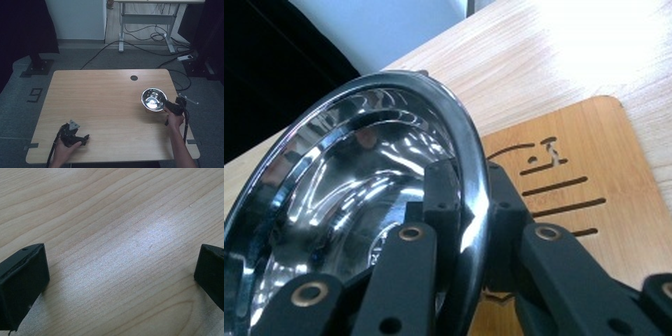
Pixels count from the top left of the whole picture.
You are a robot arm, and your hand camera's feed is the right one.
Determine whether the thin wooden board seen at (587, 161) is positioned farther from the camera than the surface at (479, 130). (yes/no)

no

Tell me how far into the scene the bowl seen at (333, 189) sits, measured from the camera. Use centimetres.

About 18.9 centimetres from the camera.

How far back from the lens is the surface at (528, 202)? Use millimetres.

Its depth is about 174 millimetres.

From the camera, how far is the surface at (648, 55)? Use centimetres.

Approximately 19.1 centimetres.

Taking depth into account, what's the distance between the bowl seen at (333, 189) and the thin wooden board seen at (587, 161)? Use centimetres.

About 15.0 centimetres apart.

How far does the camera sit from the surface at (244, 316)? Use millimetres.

Somewhere near 159 millimetres.

